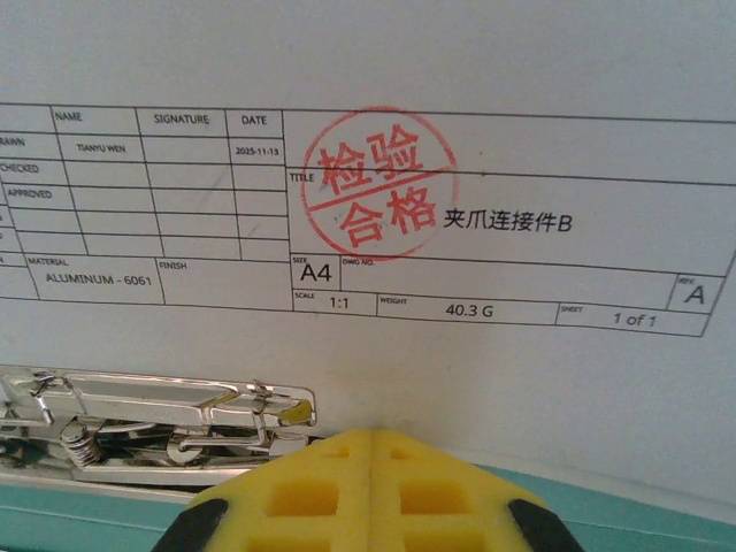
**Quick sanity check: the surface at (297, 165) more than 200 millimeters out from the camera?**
No.

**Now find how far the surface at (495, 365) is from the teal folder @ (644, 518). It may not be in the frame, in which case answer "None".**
Around 52 millimeters.

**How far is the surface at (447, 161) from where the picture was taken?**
Around 70 millimeters.

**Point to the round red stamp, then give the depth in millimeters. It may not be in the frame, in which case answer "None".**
(377, 198), 73 millimeters

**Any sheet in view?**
Yes.

